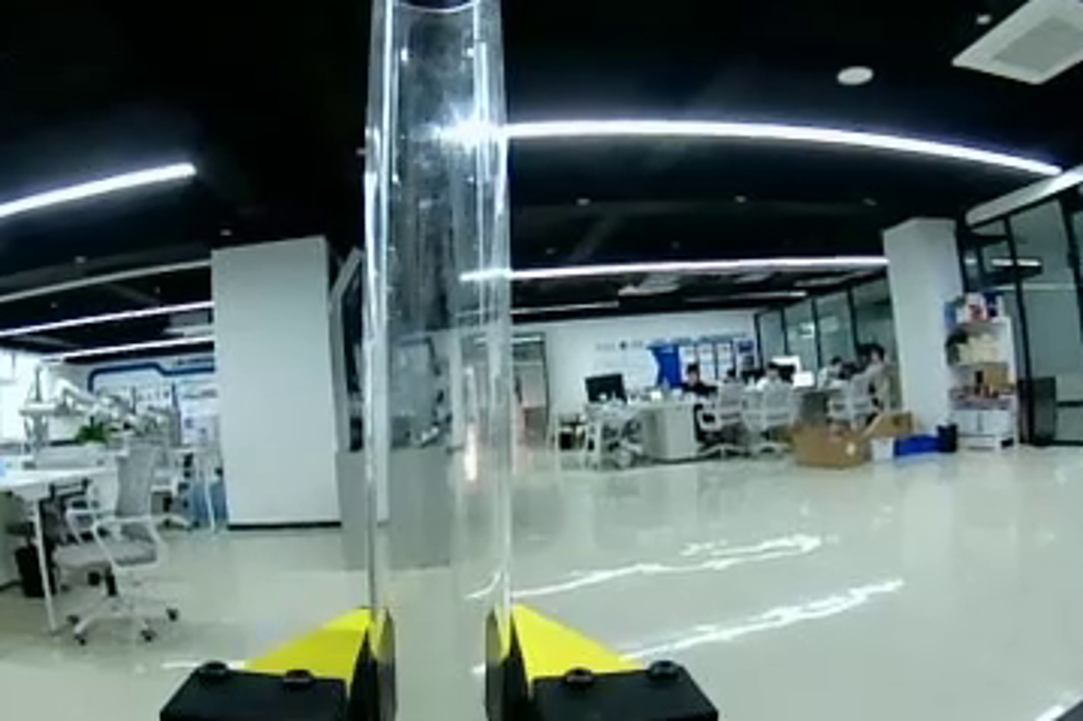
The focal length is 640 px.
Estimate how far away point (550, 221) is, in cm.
503.3
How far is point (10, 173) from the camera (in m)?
3.08
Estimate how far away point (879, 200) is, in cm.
483.7
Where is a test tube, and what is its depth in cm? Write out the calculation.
Location: (432, 149)
Opposite edges: (369, 494), (508, 494)
Span in pixels = 508 - 369 = 139 px
Actual span ≈ 2.1 cm
Depth = focal length · actual span / span in pixels = 640 · 2.1 / 139 = 9.7 cm
